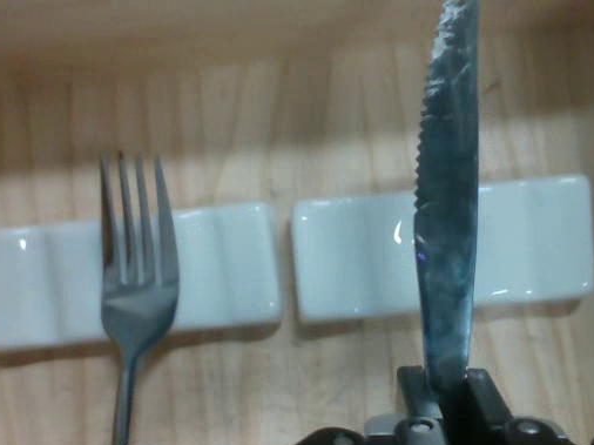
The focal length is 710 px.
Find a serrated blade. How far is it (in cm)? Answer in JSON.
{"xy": [447, 157], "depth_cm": 17.0}
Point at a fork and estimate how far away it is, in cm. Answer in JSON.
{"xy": [140, 281], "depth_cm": 25.4}
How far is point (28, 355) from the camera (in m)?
0.272
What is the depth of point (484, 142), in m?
0.279
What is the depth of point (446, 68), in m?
0.167
